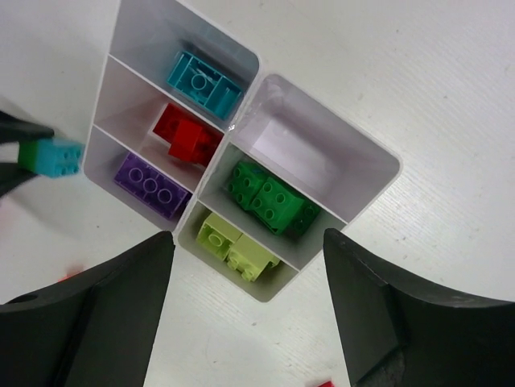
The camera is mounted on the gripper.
If the picture were reflected across its vertical centre line, is the stored green brick seen at (249, 258) then to the left or right of the purple brick seen at (166, 197)?

Left.

With x increasing to the right across the image, is the x-coordinate of the stored green brick seen at (249, 258) greater than that of the purple brick seen at (166, 197)?

Yes.

